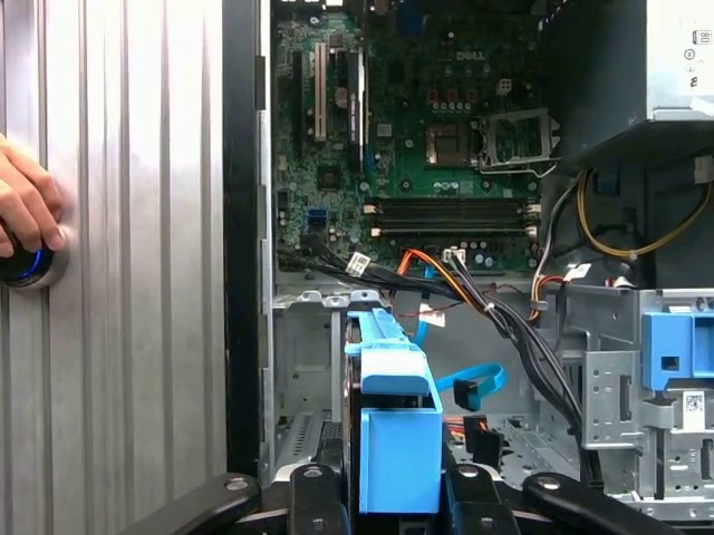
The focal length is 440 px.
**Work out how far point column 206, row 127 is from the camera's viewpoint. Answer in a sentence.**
The estimated depth of point column 206, row 127 from the camera is 430 millimeters.

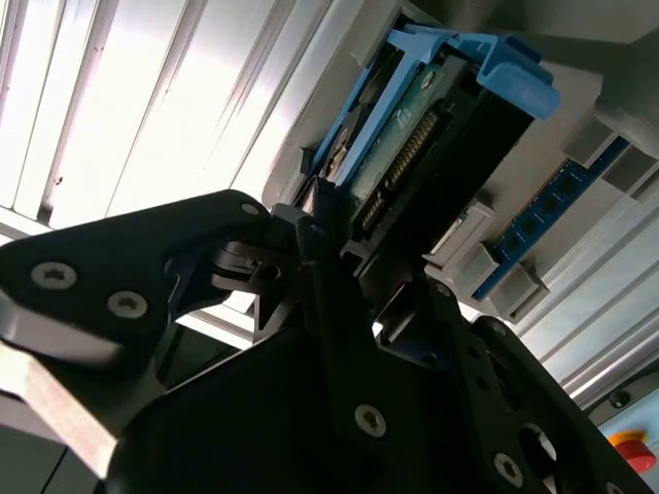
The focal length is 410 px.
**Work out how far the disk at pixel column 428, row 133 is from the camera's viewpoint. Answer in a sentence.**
The estimated depth of the disk at pixel column 428, row 133 from the camera is 110 millimeters.

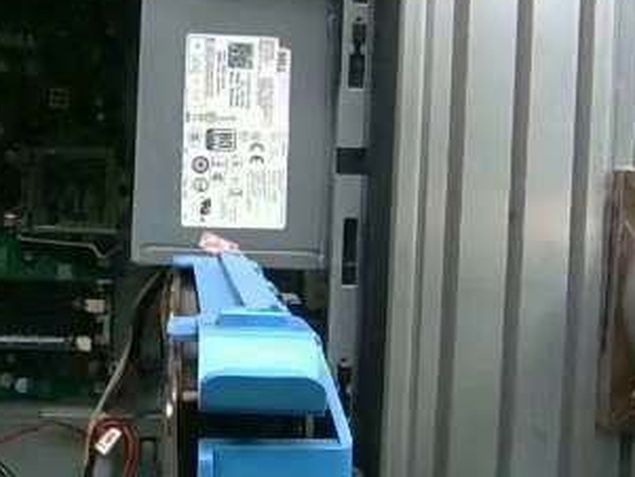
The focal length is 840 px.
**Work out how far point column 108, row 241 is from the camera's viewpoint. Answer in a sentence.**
The estimated depth of point column 108, row 241 from the camera is 444 millimeters.

